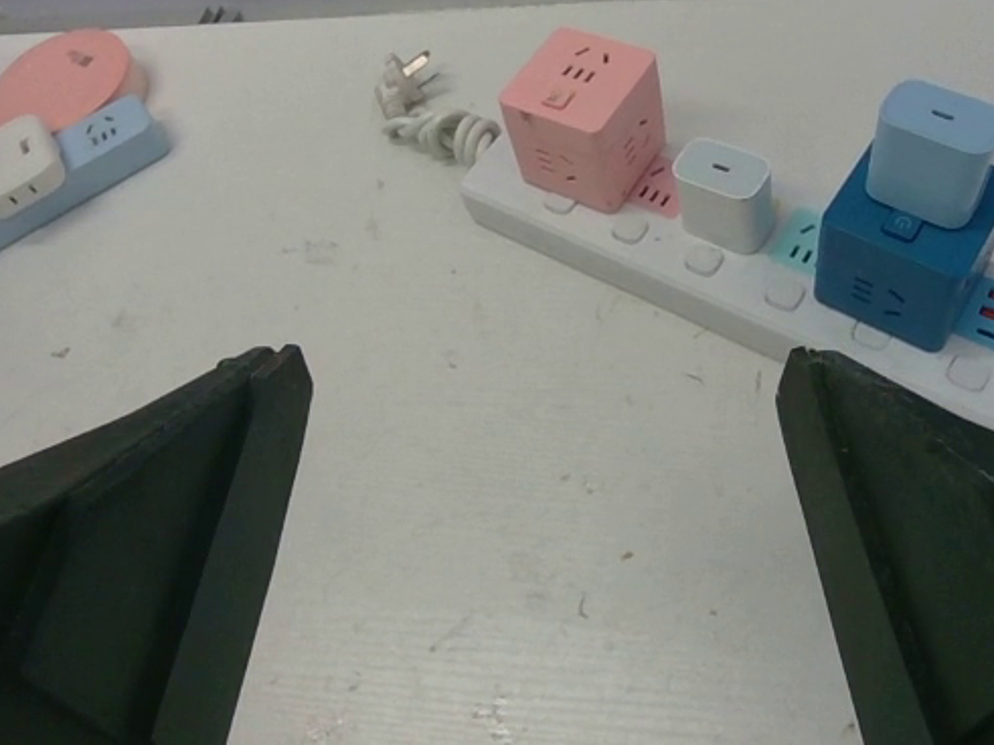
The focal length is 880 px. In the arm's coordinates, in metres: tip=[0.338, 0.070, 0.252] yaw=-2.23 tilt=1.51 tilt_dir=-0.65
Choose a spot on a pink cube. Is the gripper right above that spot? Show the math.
Pink cube: pixel (580, 114)
Where the gripper would land: (669, 670)
Offset right in the image ≈ -0.016 m
Offset up in the image ≈ 0.225 m
Image right, in the arm's axes = (cos(yaw), sin(yaw)) = (cos(-2.23), sin(-2.23)) = (-0.612, -0.790)
Image up, in the arm's axes = (-sin(yaw), cos(yaw)) = (0.790, -0.612)
Move = offset right × image right + offset up × image up = -0.016 × (-0.612, -0.790) + 0.225 × (0.790, -0.612) = (0.188, -0.125) m
Goal = tip + move = (0.338, 0.070) + (0.188, -0.125) = (0.526, -0.055) m
Length of the move = √(0.188² + (-0.125)²) = 0.226 m
Lined up (within 0.02 m)? 0.226 ≥ 0.02, so no
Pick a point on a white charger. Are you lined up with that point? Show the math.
White charger: pixel (721, 193)
Where the gripper would land: (669, 670)
Offset right in the image ≈ 0.044 m
Offset up in the image ≈ 0.182 m
Image right, in the arm's axes = (cos(yaw), sin(yaw)) = (cos(-2.23), sin(-2.23)) = (-0.612, -0.790)
Image up, in the arm's axes = (-sin(yaw), cos(yaw)) = (0.790, -0.612)
Move = offset right × image right + offset up × image up = 0.044 × (-0.612, -0.790) + 0.182 × (0.790, -0.612) = (0.117, -0.146) m
Goal = tip + move = (0.338, 0.070) + (0.117, -0.146) = (0.455, -0.076) m
Length of the move = √(0.117² + (-0.146)²) = 0.187 m
Lined up (within 0.02 m)? 0.187 ≥ 0.02, so no
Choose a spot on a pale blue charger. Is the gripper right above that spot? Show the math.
Pale blue charger: pixel (940, 148)
Where the gripper would land: (669, 670)
Offset right in the image ≈ 0.121 m
Offset up in the image ≈ 0.147 m
Image right, in the arm's axes = (cos(yaw), sin(yaw)) = (cos(-2.23), sin(-2.23)) = (-0.612, -0.790)
Image up, in the arm's axes = (-sin(yaw), cos(yaw)) = (0.790, -0.612)
Move = offset right × image right + offset up × image up = 0.121 × (-0.612, -0.790) + 0.147 × (0.790, -0.612) = (0.042, -0.186) m
Goal = tip + move = (0.338, 0.070) + (0.042, -0.186) = (0.380, -0.116) m
Length of the move = √(0.042² + (-0.186)²) = 0.191 m
Lined up (within 0.02 m)? 0.191 ≥ 0.02, so no
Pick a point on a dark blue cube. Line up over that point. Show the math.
Dark blue cube: pixel (912, 260)
Where the gripper would land: (669, 670)
Offset right in the image ≈ 0.111 m
Offset up in the image ≈ 0.126 m
Image right, in the arm's axes = (cos(yaw), sin(yaw)) = (cos(-2.23), sin(-2.23)) = (-0.612, -0.790)
Image up, in the arm's axes = (-sin(yaw), cos(yaw)) = (0.790, -0.612)
Move = offset right × image right + offset up × image up = 0.111 × (-0.612, -0.790) + 0.126 × (0.790, -0.612) = (0.032, -0.165) m
Goal = tip + move = (0.338, 0.070) + (0.032, -0.165) = (0.370, -0.095) m
Length of the move = √(0.032² + (-0.165)²) = 0.168 m
Lined up before moving (within 0.02 m)? 0.168 ≥ 0.02, so no
